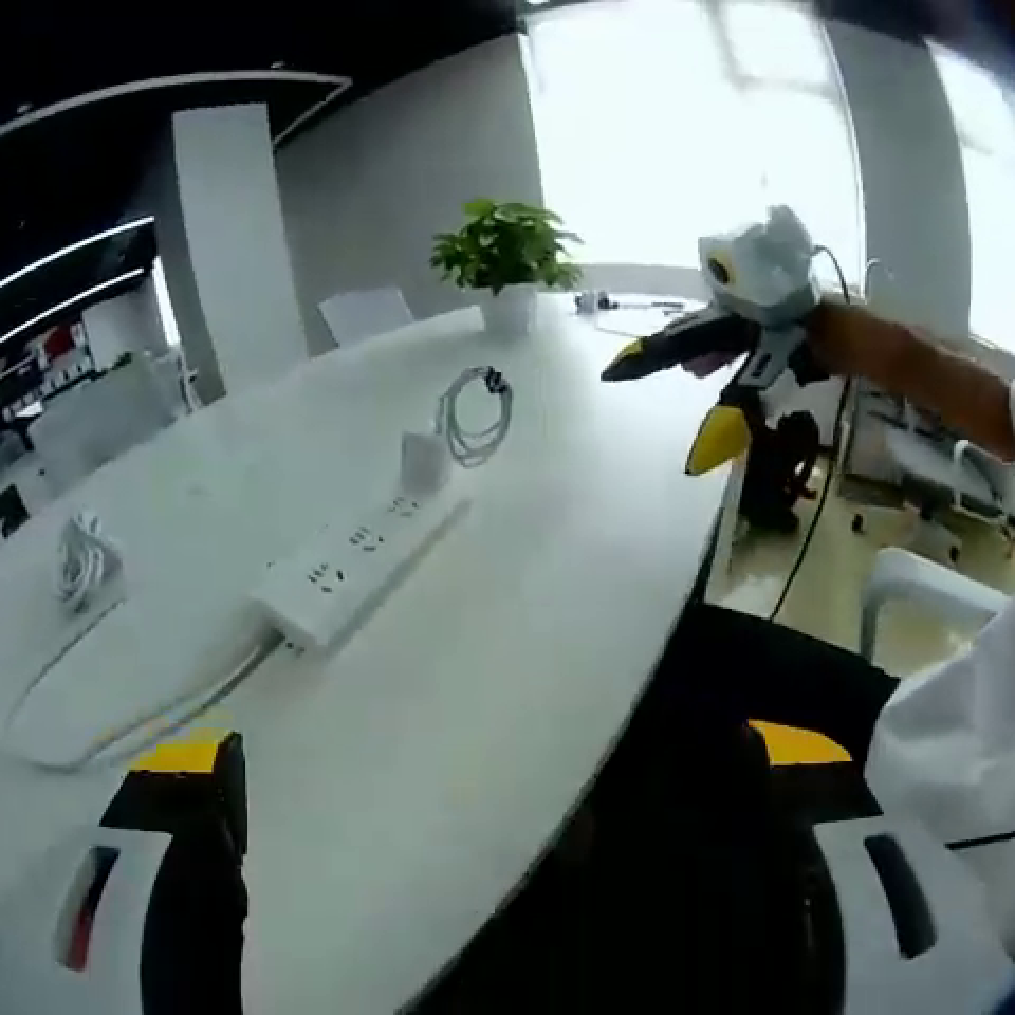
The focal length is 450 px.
<question>To help someone find the power strip at 322,591, should I tell them to look right of the potted plant at 506,252 in the image?</question>
<answer>No</answer>
<question>Which side of the potted plant at 506,252 needs a block so the power strip at 322,591 can't slide sideways into it, right or left, from the camera's view?</question>
<answer>Left</answer>
<question>In a depth map from this camera where larger values mean farther, would the power strip at 322,591 have a larger value than the potted plant at 506,252?</question>
<answer>No</answer>
<question>Working up from the photo's lower edge, would the potted plant at 506,252 be met sooner than the power strip at 322,591?</question>
<answer>No</answer>
